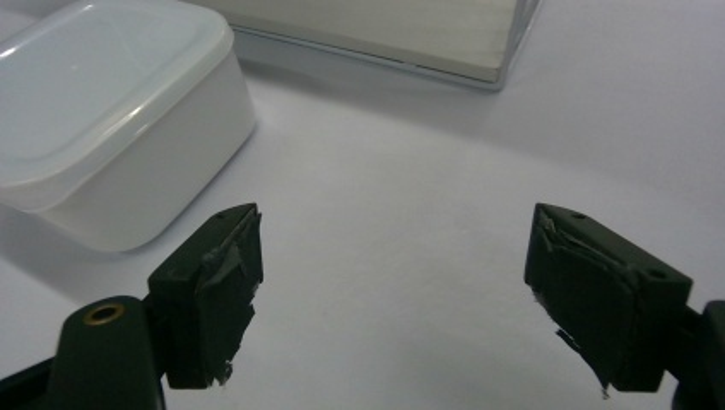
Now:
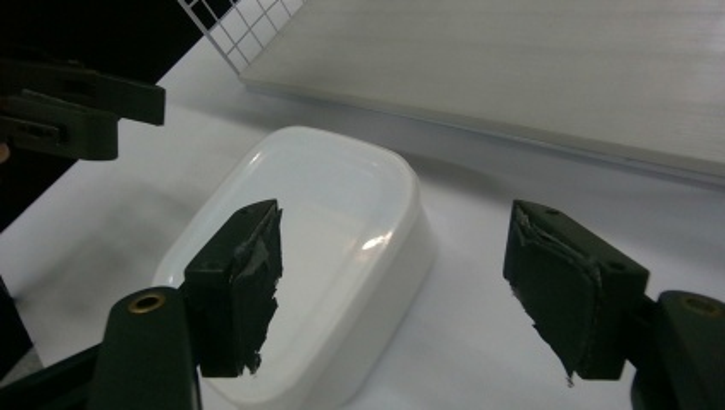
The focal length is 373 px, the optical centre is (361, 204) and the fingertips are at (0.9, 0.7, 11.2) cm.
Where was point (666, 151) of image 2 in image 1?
[446, 59]
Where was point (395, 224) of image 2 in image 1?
[204, 53]
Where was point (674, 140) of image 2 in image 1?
[454, 54]
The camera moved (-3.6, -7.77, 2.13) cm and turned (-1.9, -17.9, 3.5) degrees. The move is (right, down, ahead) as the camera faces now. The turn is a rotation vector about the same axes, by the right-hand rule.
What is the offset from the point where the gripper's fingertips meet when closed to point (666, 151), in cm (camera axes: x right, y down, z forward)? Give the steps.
In image 1: (446, 59)
Lens distortion: small
Corrected for the turn = (446, 59) rotated by (1.9, 17.9, -3.5) degrees = (574, 15)
Parallax in y = 15 - 151 = -136 px
Pixels from centre = 15 - 204 = -189 px
Depth = (focal length * move down - pixels from centre * move ahead) / parallax = (373 * (-7.77) - (-189) * 2.13) / (-136) = (-2898.21 - (-402.57)) / (-136) = -2495.64 / (-136) = 18.4 cm
Right of the camera ~ 15.2 cm
Down from the camera ~ -2.7 cm
Offset = (right, down, depth) - fingertips = (15.2, -2.7, 18.4) - (0.9, 0.7, 11.2) = (14.3, -3.4, 7.2) cm
Would the fingertips close on that exact spot? no
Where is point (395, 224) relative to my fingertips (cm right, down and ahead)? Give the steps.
In image 1: (204, 53)
Lens distortion: small
Corrected for the turn = (204, 53) rotated by (1.9, 17.9, -3.5) degrees = (319, 57)
Parallax in y = 57 - 224 = -167 px
Pixels from centre = 57 - 204 = -147 px
Depth = (focal length * move down - pixels from centre * move ahead) / parallax = (373 * (-7.77) - (-147) * 2.13) / (-167) = (-2898.21 - (-313.11)) / (-167) = -2585.1 / (-167) = 15.5 cm
Right of the camera = (x - centre x) * depth / focal length = (395 - 361) * 15.5 / 373 = 1.4 cm
Down from the camera = (y - centre y) * depth / focal length = (224 - 204) * 15.5 / 373 = 0.8 cm
Offset = (right, down, depth) - fingertips = (1.4, 0.8, 15.5) - (0.9, 0.7, 11.2) = (0.5, 0.1, 4.3) cm
Would the fingertips close on that exact spot? no
